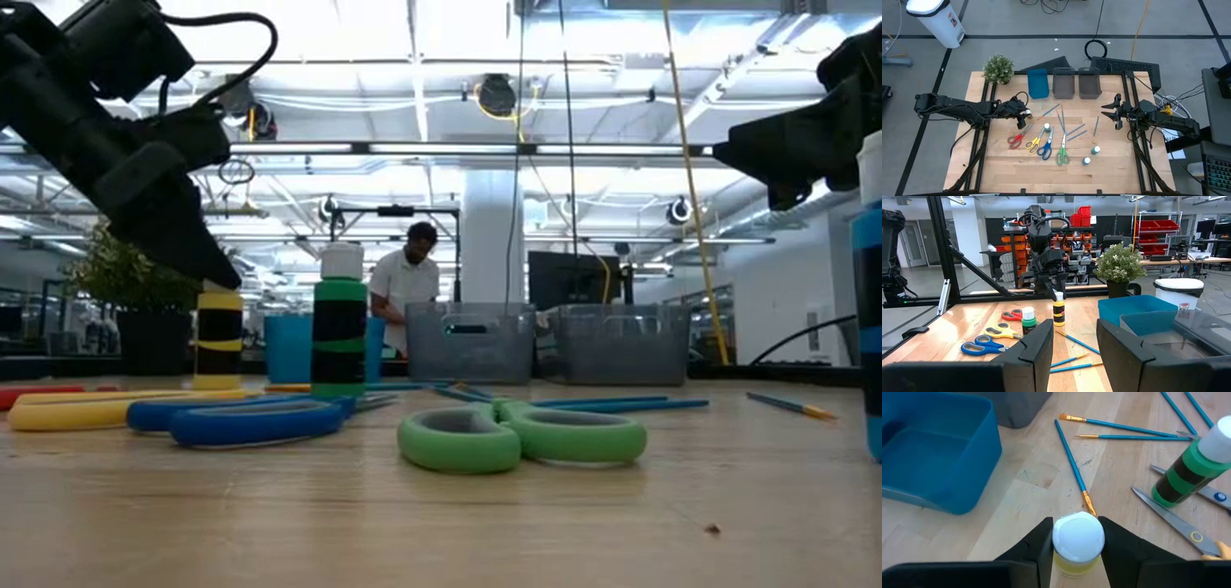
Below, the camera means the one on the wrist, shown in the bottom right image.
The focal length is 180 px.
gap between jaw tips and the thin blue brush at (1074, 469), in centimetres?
roughly 12.2 centimetres
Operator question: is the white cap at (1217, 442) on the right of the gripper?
Yes.
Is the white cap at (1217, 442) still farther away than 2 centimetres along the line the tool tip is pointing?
Yes.
